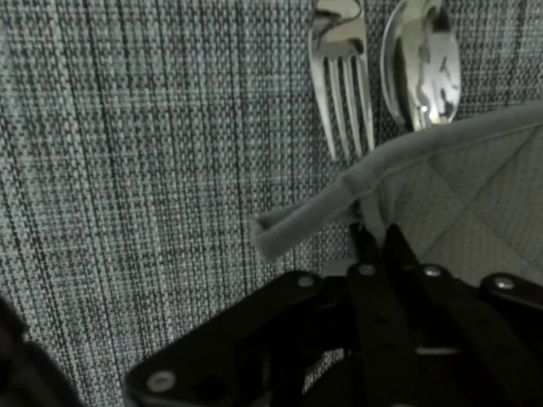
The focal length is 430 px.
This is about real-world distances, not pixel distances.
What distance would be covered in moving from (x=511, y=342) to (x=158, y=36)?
0.136 m

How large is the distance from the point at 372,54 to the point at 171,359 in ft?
0.422

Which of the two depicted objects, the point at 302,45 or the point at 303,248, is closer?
the point at 302,45

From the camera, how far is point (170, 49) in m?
0.150

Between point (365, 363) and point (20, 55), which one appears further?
point (20, 55)

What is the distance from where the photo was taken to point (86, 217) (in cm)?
16.3

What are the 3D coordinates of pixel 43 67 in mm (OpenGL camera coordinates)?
(-73, 44, -145)

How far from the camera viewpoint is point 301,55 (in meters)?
0.158

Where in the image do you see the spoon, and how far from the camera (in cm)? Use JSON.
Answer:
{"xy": [422, 63], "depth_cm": 16.1}

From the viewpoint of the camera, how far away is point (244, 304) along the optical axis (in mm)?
109

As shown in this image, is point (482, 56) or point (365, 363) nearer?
point (365, 363)

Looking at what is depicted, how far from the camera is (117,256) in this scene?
0.557 feet

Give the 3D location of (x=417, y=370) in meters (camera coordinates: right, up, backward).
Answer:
(0.027, -0.030, -0.078)

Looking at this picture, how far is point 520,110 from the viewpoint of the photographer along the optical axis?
0.174 metres

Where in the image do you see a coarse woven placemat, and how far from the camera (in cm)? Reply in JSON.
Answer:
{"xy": [136, 146], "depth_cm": 15.8}

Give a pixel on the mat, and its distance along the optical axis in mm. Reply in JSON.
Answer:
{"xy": [540, 206], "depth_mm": 194}

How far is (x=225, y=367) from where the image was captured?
8.9 centimetres

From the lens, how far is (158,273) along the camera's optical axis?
6.90 inches

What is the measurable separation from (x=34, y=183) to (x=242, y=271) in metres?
0.083

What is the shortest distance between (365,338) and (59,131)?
0.402ft
